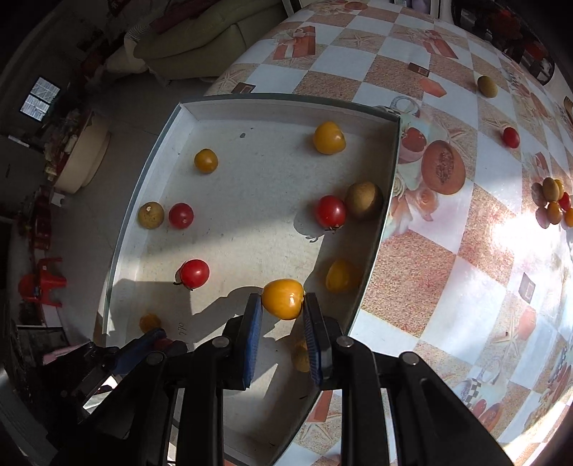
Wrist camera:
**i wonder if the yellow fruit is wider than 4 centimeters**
No

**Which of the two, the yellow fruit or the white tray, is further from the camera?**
The white tray

